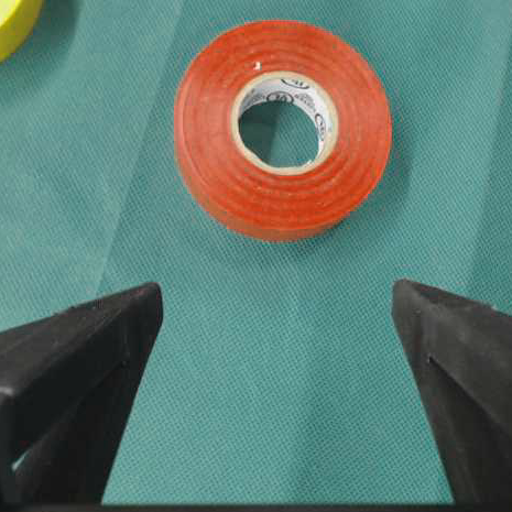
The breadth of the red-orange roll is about 0.073 m.
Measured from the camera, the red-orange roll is 0.243 m away.
